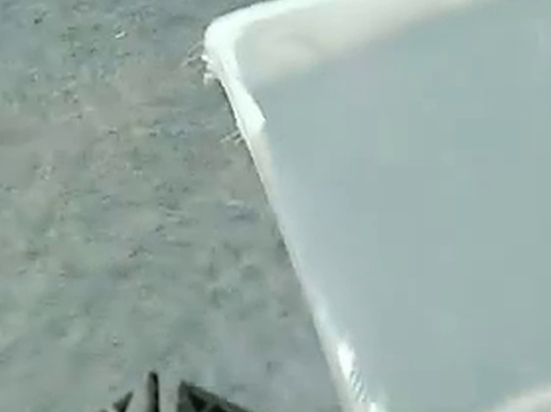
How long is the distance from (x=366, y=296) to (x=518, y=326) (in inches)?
1.63

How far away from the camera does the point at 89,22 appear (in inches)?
13.84

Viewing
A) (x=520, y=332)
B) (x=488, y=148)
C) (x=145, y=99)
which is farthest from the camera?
(x=145, y=99)

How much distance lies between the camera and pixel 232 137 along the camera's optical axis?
295 mm

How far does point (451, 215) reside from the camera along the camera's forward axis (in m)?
0.255

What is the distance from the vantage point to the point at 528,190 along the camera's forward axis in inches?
9.95

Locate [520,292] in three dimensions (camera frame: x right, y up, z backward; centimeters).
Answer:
(6.4, -2.3, -23.5)

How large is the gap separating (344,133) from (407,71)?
3.0cm

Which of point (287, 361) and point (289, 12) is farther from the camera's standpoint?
point (289, 12)

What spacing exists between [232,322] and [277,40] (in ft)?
0.366

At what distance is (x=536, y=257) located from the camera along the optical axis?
0.240m

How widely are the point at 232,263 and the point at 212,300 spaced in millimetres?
13

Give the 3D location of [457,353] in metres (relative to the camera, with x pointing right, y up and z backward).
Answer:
(0.047, -0.038, -0.230)

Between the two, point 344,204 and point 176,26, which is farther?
point 176,26

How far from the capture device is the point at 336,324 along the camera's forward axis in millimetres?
244

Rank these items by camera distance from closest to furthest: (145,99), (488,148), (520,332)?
1. (520,332)
2. (488,148)
3. (145,99)

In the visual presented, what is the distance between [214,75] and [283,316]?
0.103 m

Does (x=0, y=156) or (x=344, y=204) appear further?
(x=0, y=156)

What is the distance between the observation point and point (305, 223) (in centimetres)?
26.7

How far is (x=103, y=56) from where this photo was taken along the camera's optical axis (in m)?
0.337

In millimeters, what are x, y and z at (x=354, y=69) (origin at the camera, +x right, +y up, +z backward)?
(26, 45, -299)

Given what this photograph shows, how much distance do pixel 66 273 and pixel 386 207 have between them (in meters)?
0.103

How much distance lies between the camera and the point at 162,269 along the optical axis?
27.1 centimetres
